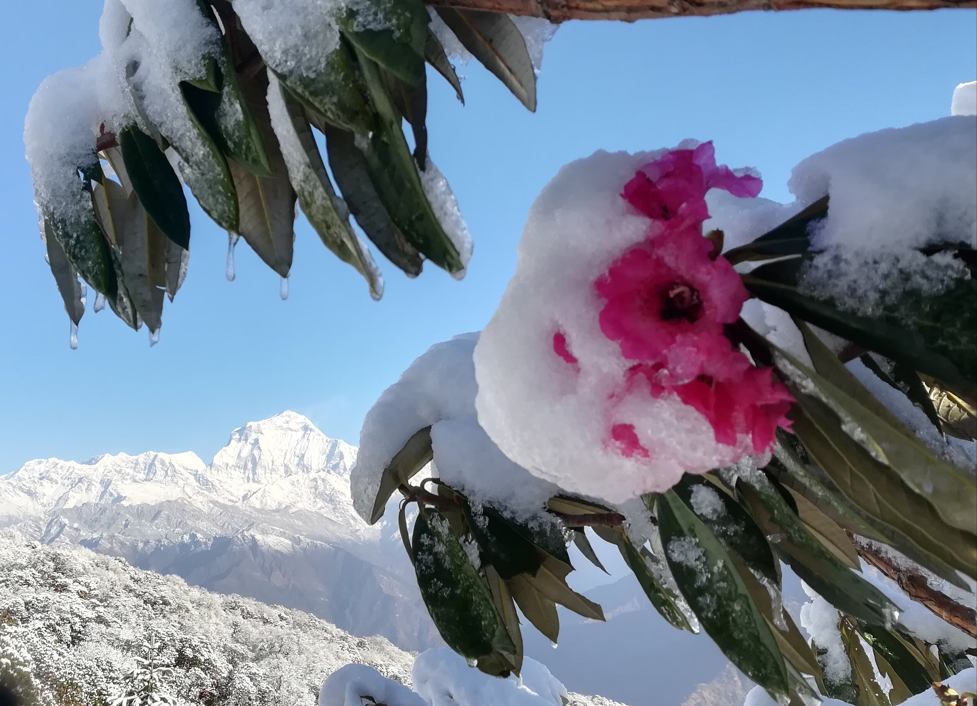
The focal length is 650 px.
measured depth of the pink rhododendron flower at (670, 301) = 8.6 inches
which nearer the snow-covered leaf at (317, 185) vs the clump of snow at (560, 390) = the clump of snow
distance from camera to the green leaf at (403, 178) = 11.4 inches
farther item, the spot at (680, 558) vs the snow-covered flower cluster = the spot at (680, 558)
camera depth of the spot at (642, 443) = 8.4 inches
